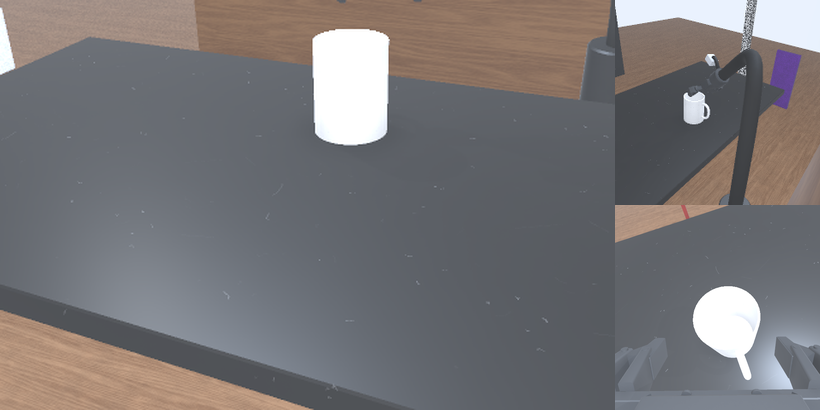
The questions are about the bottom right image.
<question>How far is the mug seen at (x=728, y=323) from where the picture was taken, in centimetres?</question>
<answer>Roughly 28.2 centimetres from the viewpoint.</answer>
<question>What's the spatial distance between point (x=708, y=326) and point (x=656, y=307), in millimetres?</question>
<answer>They're about 161 millimetres apart.</answer>
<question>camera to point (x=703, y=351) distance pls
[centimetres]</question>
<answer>The camera is 27.2 centimetres from point (x=703, y=351).</answer>
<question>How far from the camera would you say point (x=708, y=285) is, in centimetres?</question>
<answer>33.4 centimetres from the camera.</answer>
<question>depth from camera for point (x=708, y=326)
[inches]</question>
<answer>Roughly 9.7 inches.</answer>
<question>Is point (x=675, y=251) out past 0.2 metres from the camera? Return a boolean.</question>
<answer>True</answer>
